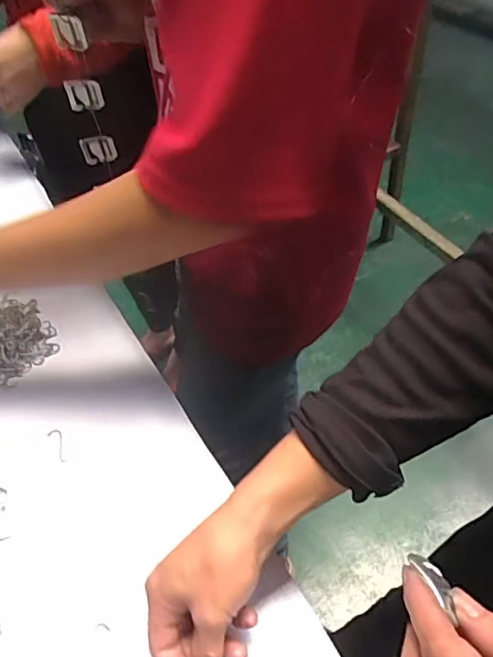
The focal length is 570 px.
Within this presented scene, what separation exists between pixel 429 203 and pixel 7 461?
1728 millimetres

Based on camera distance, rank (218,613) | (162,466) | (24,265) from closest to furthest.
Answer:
(218,613) < (24,265) < (162,466)

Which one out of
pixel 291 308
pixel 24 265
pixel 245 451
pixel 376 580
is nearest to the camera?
pixel 24 265

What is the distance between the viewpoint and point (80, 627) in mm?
391

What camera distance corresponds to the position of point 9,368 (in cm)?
54.4

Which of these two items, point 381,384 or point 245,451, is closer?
point 381,384

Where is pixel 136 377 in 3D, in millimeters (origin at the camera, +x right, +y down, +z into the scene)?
(-106, 47, 538)

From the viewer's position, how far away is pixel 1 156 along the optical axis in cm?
80.6

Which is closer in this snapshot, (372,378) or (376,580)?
(372,378)

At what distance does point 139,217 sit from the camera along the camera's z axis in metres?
0.387

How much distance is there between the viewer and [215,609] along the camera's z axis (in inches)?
12.82

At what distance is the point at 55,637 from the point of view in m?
0.387

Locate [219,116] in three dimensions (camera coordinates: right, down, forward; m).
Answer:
(-0.016, -0.121, 0.328)

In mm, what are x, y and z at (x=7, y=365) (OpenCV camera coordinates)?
(-236, 37, 544)

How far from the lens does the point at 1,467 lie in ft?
1.562

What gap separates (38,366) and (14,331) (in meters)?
0.043

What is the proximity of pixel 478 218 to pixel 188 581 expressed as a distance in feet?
5.821

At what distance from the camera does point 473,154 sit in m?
2.103

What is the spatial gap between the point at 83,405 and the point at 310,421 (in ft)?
0.872

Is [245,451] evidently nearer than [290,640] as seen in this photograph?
No

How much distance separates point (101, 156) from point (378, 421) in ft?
1.444

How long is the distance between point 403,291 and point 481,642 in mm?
1547

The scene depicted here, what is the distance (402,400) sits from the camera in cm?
32.3
